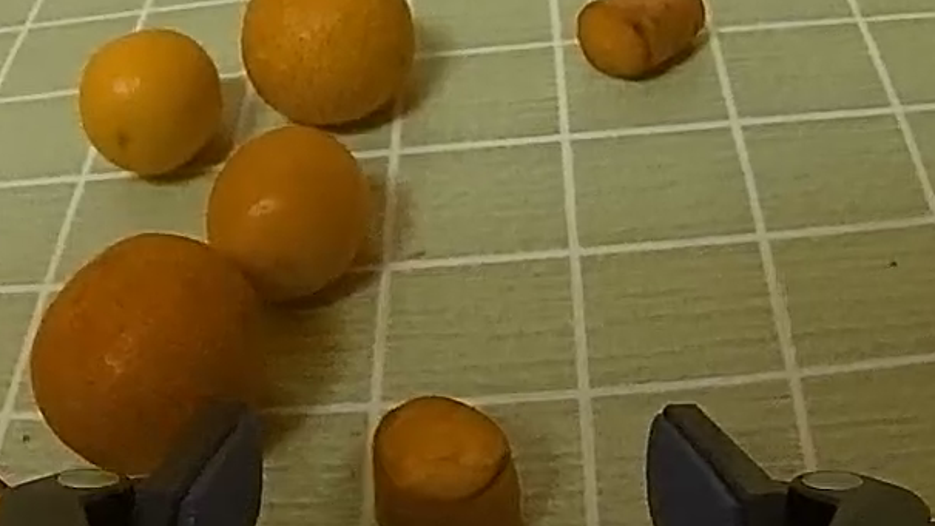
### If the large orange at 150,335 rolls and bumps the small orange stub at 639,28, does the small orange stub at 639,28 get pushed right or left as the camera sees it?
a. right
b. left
a.

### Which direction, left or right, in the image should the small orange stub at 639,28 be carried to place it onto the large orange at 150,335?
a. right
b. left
b.

